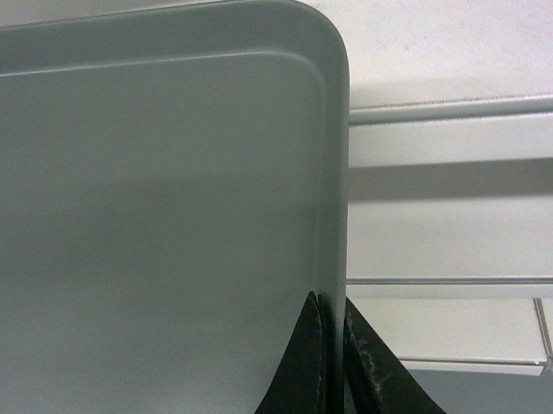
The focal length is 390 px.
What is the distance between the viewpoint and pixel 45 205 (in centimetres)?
13.6

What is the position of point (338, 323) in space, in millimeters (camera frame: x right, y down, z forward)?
(14, 26, 85)

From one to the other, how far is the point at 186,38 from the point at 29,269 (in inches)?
3.81

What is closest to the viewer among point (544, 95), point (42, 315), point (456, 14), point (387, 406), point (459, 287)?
point (387, 406)

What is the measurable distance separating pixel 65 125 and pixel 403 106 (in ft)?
0.55

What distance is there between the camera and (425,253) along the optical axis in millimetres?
473

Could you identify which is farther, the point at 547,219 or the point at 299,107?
the point at 547,219

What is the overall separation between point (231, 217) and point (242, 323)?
0.108 ft

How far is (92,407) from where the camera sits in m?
0.10

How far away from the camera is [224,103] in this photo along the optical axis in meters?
0.14

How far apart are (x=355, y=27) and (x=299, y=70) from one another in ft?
0.47

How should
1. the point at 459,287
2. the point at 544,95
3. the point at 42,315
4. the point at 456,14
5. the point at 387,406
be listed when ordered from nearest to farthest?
the point at 387,406
the point at 42,315
the point at 544,95
the point at 456,14
the point at 459,287

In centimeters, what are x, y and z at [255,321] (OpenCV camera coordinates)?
(-0.6, 3.1, 10.5)

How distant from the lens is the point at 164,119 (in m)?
0.14

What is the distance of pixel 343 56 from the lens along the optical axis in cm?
11.4

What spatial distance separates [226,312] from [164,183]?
5.0 centimetres

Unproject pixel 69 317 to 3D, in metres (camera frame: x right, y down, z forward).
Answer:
(-0.061, 0.033, 0.115)

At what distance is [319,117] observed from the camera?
0.13 metres

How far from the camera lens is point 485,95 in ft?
0.69

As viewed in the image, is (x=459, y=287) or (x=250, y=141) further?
(x=459, y=287)

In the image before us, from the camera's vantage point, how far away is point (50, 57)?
0.16 m

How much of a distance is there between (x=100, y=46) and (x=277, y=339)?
0.427ft
